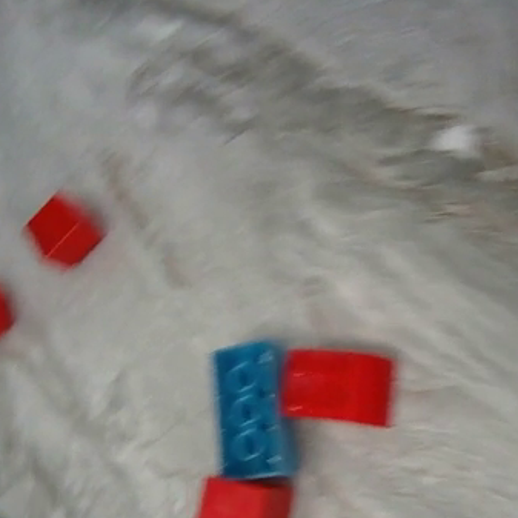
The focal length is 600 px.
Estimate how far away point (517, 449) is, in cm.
25.5
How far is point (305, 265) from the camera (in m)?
0.312
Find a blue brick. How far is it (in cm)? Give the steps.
Pixel: (255, 434)
Edges: (249, 343), (259, 477)
Size in pixels = √((259 - 249)² + (477 - 343)²) = 134 px
Actual size ≈ 6.3 cm
Distance from the camera = focal length · actual size / size in pixels = 600 · 6.3 / 134 = 28.2 cm
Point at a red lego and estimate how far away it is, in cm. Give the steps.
Pixel: (328, 385)
Edges: (283, 381), (391, 391)
Size in pixels = √((391 - 283)² + (391 - 381)²) = 108 px
Actual size ≈ 5.0 cm
Distance from the camera = focal length · actual size / size in pixels = 600 · 5.0 / 108 = 27.8 cm
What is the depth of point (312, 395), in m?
0.273
